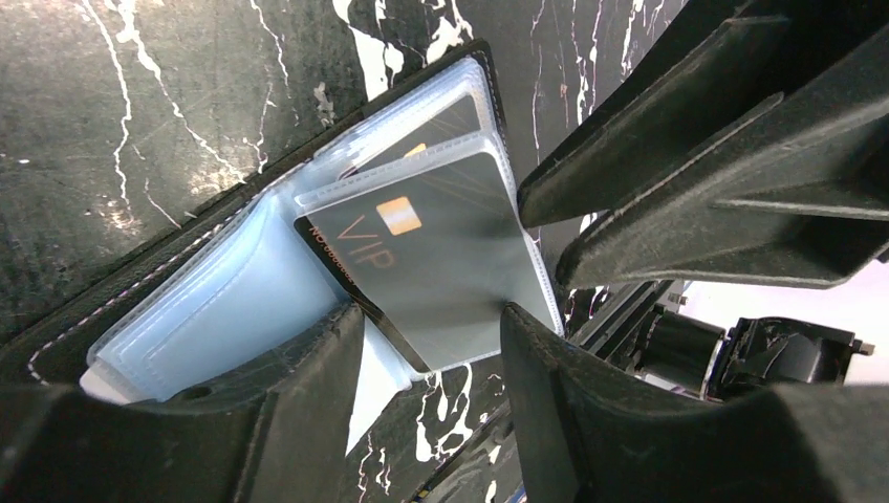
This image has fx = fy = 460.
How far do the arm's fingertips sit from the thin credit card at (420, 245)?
About 3.2 centimetres.
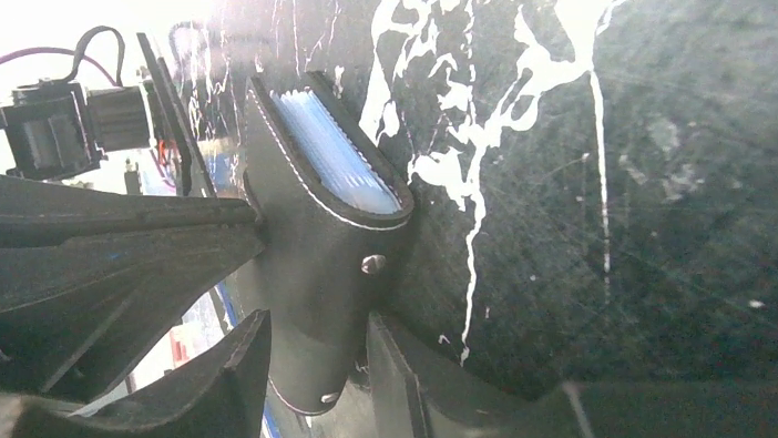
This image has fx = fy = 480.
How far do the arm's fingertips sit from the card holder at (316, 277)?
About 1.9 centimetres.
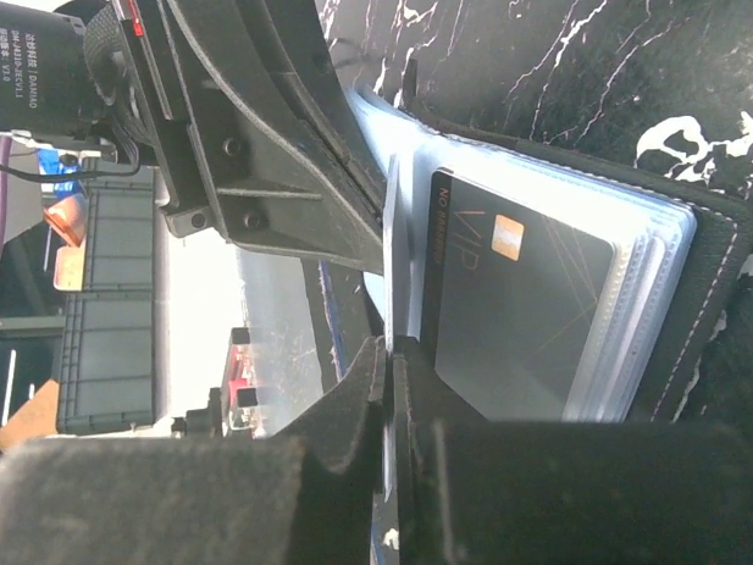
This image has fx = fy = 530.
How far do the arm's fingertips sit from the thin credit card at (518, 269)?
About 4.1 centimetres.
